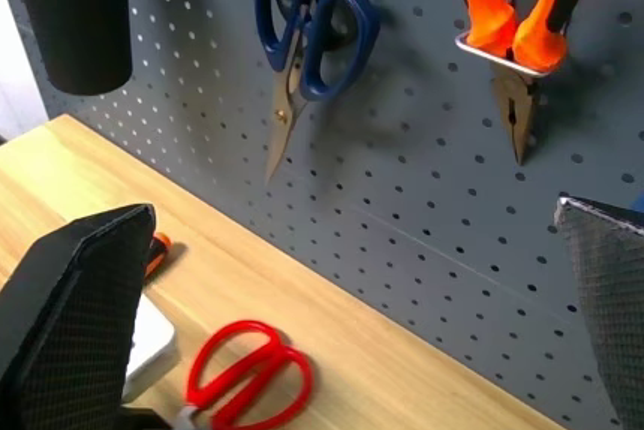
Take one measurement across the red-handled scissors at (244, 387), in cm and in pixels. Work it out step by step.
Actual size ≈ 8.8 cm
Opposite edges: (191, 371), (304, 405)
Size in pixels = sqrt((304 - 191)^2 + (405 - 371)^2) = 118 px
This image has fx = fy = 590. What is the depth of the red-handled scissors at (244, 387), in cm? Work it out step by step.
Distance = focal length * actual size / size in pixels = 590 * 8.8 / 118 = 44.0 cm
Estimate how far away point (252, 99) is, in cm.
44.3
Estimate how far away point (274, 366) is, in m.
0.436
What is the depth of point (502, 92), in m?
0.275
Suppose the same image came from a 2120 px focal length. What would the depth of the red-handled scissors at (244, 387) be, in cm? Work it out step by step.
Distance = focal length * actual size / size in pixels = 2120 * 8.8 / 118 = 158.1 cm
